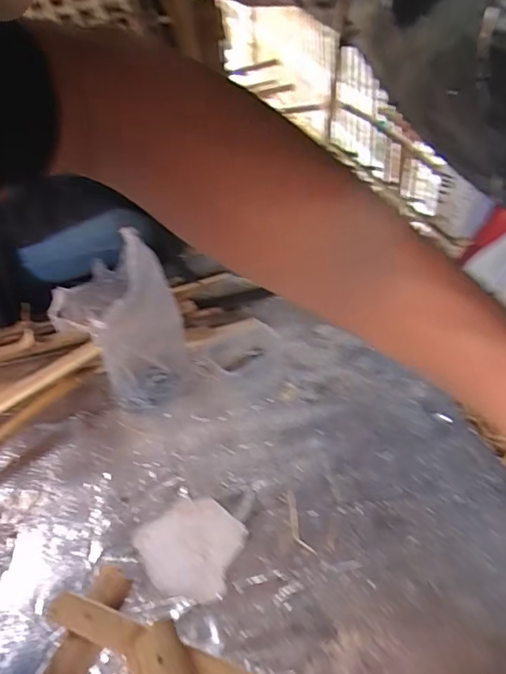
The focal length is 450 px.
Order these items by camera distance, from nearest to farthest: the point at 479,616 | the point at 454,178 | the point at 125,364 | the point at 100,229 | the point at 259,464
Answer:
the point at 479,616 < the point at 259,464 < the point at 125,364 < the point at 100,229 < the point at 454,178

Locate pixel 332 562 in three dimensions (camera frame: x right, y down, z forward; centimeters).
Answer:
(7.7, 21.8, 43.4)

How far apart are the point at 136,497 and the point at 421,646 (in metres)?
0.310

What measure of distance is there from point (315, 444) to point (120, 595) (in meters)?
0.276

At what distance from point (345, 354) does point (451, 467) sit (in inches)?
8.41

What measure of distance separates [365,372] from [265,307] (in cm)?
21.0

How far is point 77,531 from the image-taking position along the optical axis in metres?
0.476

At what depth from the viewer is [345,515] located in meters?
0.468

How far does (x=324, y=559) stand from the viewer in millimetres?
436

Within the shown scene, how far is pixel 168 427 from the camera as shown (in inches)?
22.85

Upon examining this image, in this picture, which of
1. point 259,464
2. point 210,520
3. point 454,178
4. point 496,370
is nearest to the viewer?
point 496,370

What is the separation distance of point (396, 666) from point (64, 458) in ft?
1.359

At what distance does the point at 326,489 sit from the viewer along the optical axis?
0.491 meters

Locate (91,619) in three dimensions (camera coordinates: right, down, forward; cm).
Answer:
(-11.5, 20.1, 31.9)

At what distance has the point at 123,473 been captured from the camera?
20.87 inches

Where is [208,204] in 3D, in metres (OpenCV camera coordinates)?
(-0.029, -0.085, 0.290)

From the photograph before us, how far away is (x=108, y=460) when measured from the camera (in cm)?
54.6

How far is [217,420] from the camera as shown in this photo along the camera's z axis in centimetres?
58.3

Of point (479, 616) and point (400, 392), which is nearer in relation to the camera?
point (479, 616)

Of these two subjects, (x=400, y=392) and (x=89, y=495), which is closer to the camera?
(x=89, y=495)

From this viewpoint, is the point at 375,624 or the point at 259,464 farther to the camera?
the point at 259,464

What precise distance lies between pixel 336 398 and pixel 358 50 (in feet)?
6.435

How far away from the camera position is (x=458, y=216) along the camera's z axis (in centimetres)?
120.3
